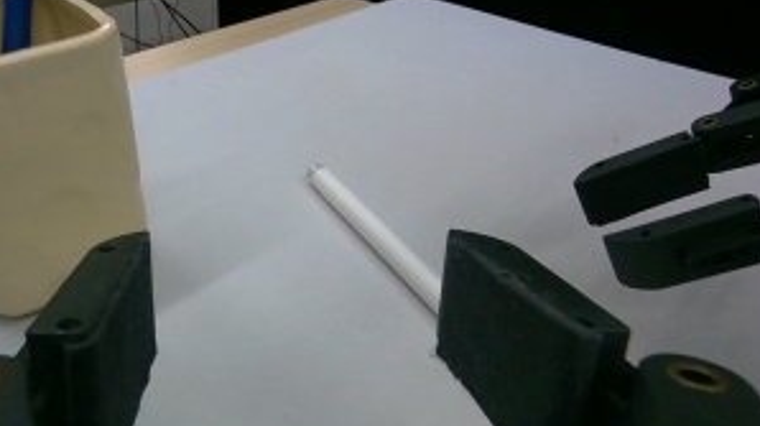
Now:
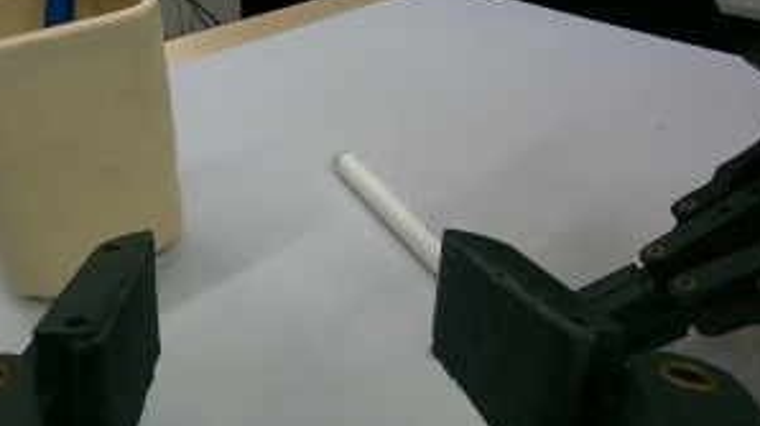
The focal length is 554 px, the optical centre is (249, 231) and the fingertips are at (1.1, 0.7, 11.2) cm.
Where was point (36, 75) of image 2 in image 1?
out of view
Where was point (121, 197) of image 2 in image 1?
[82, 216]
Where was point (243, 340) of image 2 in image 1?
[216, 351]
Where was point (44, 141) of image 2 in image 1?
[4, 165]
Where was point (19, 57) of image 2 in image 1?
out of view
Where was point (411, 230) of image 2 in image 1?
[387, 245]
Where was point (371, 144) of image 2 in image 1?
[342, 157]
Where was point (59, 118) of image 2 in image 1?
[18, 142]
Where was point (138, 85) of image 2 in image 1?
[98, 108]
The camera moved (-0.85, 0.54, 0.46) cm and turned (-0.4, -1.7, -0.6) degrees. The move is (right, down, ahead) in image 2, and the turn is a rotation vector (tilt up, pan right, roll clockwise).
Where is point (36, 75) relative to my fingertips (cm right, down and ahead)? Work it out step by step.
Same point in image 1: out of view, so can't triangulate
Depth by eye ~ 17.1 cm
Right of the camera = (x - centre x) * depth / focal length = (36 - 249) * 17.1 / 554 = -6.6 cm
Down from the camera = (y - centre y) * depth / focal length = (75 - 231) * 17.1 / 554 = -4.8 cm
From the fingertips = (right, down, depth) - fingertips = (-6.6, -4.8, 17.1) - (1.1, 0.7, 11.2) = (-7.7, -5.5, 5.9) cm
Between the fingers? no
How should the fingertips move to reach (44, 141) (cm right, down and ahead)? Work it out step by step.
Same point in image 1: (4, 165)
Lens distortion: small
Corrected for the turn = (4, 165) rotated by (0.4, 1.7, 0.6) degrees = (24, 159)
Shift in x = 24 - 44 = -20 px
Pixels from centre = 24 - 249 = -225 px
Depth = (focal length * move right - pixels from centre * move ahead) / shift = (554 * (-0.85) - (-225) * 0.46) / (-20) = (-470.9 - (-103.5)) / (-20) = -367.4 / (-20) = 18.4 cm
Right of the camera = (x - centre x) * depth / focal length = (44 - 249) * 18.4 / 554 = -6.8 cm
Down from the camera = (y - centre y) * depth / focal length = (141 - 231) * 18.4 / 554 = -3.0 cm
From the fingertips = (right, down, depth) - fingertips = (-6.8, -3.0, 18.4) - (1.1, 0.7, 11.2) = (-7.9, -3.7, 7.2) cm
Between the fingers? no
